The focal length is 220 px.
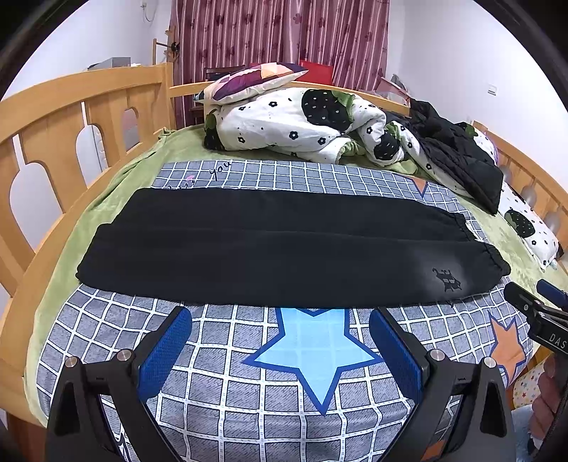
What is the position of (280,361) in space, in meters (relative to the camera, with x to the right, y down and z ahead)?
(0.000, 0.134, 0.233)

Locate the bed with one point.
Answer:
(71, 92)

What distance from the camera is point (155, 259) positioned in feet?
1.041

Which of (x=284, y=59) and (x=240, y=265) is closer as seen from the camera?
(x=240, y=265)

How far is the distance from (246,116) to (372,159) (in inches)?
18.19

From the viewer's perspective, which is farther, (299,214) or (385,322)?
(299,214)

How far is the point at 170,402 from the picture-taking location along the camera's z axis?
0.173m

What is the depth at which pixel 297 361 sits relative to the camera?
0.235 meters

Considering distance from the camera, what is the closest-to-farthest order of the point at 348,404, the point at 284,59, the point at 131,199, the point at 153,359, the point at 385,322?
the point at 153,359 < the point at 385,322 < the point at 348,404 < the point at 131,199 < the point at 284,59

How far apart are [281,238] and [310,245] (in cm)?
4.7

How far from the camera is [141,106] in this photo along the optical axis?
60.5cm

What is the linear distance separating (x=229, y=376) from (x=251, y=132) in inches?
24.41

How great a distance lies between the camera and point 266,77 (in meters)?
0.568

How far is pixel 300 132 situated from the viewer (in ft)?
1.898

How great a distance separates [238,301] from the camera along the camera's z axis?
0.944 ft

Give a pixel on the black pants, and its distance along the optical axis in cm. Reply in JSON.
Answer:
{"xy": [270, 255], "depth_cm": 32.5}

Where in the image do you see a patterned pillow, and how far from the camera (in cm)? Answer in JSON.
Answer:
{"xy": [255, 78], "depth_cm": 55.9}

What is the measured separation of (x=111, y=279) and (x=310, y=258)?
33.2 cm

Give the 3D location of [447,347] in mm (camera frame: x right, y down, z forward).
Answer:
(260, 156, 239)

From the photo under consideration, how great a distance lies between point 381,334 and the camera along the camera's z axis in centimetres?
9.4

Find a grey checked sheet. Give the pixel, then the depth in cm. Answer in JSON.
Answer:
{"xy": [248, 401], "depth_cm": 19.0}
